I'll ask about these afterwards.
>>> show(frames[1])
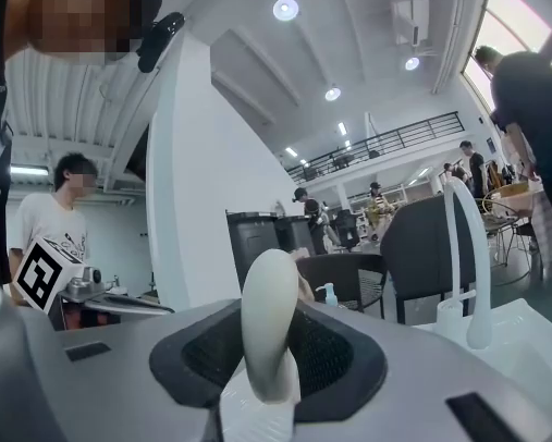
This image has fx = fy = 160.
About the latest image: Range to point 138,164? Roughly 6.7 feet.
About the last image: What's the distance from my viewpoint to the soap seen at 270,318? Roughly 0.3 feet.
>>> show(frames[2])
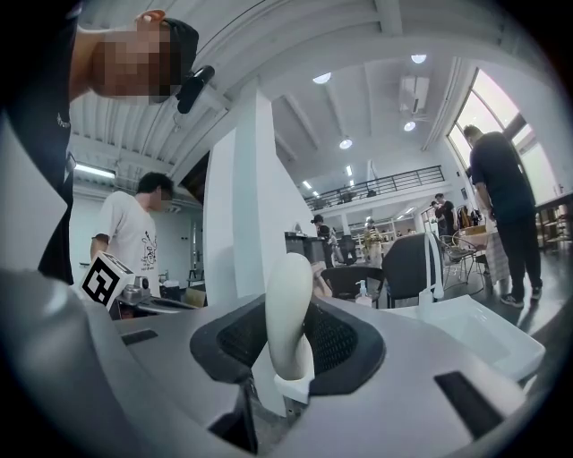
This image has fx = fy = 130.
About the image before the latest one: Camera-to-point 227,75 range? Roughly 11.4 feet.
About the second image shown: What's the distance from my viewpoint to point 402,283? Roughly 2.3 feet.
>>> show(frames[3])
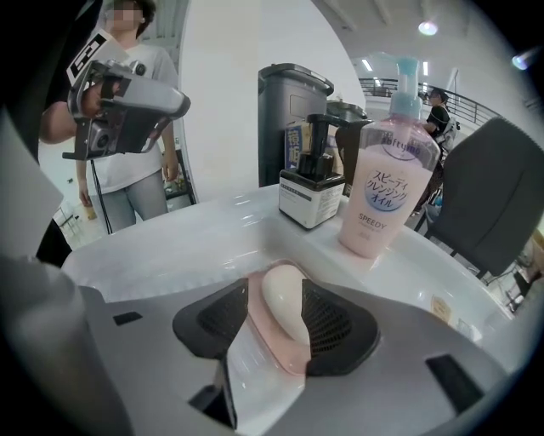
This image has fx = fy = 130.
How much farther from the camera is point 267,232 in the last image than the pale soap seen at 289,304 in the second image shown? 0.3 feet.
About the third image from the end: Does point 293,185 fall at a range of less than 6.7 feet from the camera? No.
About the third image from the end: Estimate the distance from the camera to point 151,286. Roughly 8.0 feet.
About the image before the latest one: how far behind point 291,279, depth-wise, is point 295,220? Roughly 10.2 feet.
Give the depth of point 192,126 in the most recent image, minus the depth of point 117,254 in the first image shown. -7.5 feet.
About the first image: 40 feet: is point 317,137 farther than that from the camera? No.
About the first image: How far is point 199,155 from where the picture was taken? Roughly 2.1 feet.
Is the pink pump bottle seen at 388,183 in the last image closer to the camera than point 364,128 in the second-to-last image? Yes.
